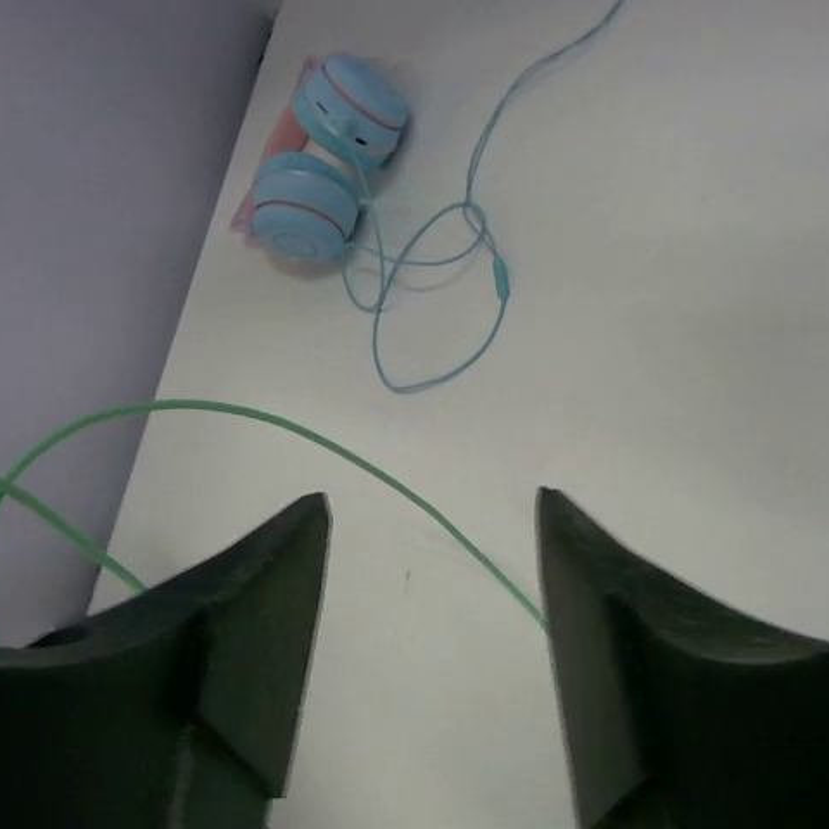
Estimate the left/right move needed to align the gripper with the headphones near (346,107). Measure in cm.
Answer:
Left 6.7 centimeters.
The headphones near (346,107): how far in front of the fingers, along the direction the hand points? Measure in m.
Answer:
0.379 meters.
